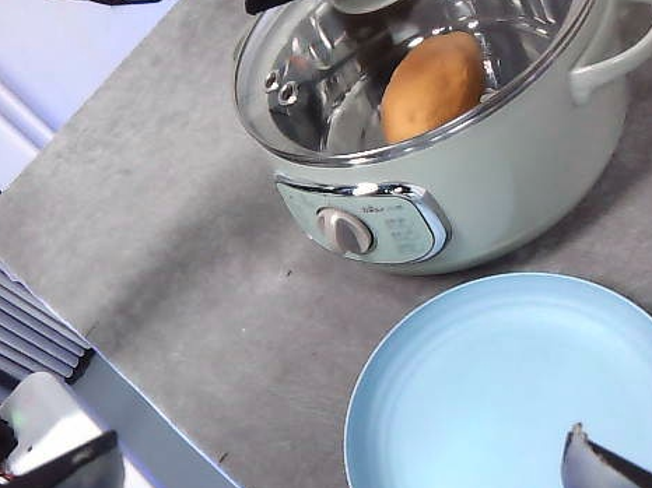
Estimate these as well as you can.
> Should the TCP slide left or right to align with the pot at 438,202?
Right, I think.
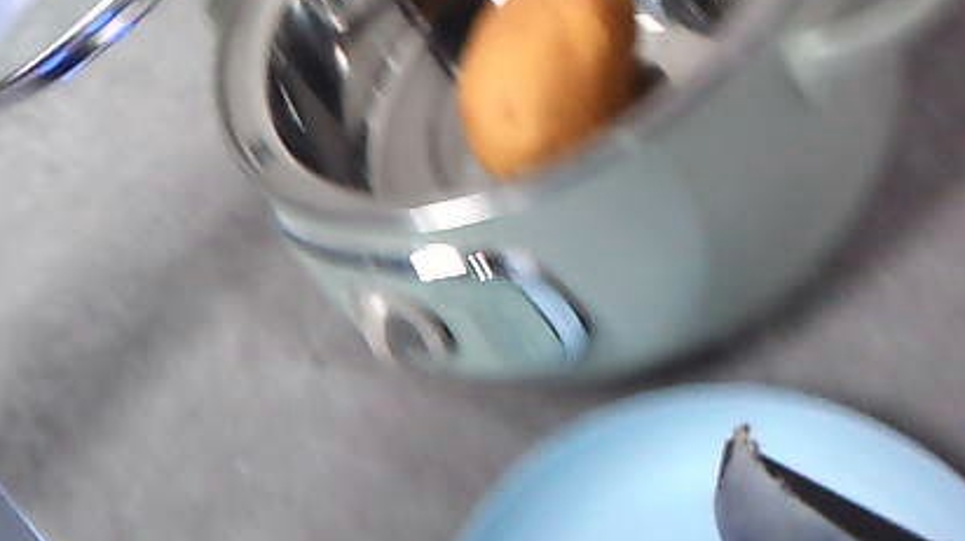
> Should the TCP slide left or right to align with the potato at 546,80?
Right, I think.
